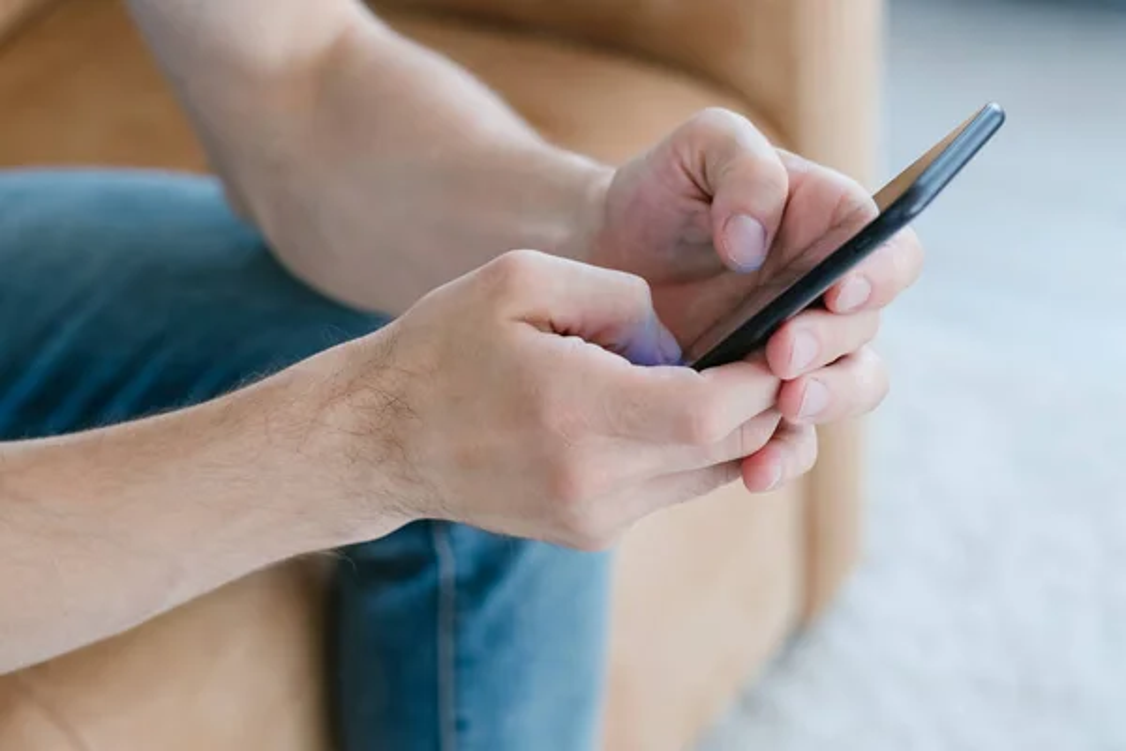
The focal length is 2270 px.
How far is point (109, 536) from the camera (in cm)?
77.7
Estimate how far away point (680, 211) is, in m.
0.826
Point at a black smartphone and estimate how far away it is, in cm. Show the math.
Pixel: (847, 254)
Edge pixels: (693, 367), (1001, 115)
Apparent span = sqrt((1001 - 693)**2 + (367 - 115)**2) = 398 px
Real span ~ 12.3 cm
Distance = focal length * real span / apparent span = 2270 * 12.3 / 398 = 70.2 cm
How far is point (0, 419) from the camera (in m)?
0.905
